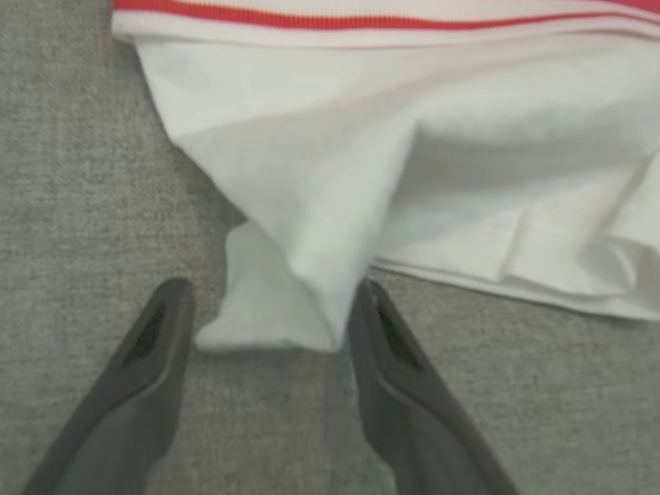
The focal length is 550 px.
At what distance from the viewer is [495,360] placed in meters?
0.110

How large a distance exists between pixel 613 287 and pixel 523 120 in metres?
0.040

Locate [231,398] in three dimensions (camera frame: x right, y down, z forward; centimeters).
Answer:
(-1.7, 2.6, 9.3)

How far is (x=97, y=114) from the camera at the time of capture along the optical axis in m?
0.106

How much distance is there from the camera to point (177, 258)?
3.89 inches

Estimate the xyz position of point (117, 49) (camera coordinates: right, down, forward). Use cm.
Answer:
(-4.5, -4.3, 11.3)

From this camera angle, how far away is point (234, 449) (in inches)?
3.55

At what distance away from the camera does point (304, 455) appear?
0.093m

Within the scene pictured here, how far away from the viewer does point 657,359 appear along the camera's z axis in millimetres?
122

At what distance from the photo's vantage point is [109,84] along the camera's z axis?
0.109m

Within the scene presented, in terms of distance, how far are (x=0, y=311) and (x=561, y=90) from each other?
113 mm

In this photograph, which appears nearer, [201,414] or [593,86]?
[201,414]

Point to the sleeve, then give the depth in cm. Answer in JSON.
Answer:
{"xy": [432, 161], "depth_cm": 11.0}

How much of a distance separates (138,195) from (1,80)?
3.8cm

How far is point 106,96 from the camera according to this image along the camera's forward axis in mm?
108

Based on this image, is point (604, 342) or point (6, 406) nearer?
point (6, 406)

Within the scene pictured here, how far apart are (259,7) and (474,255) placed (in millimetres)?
71
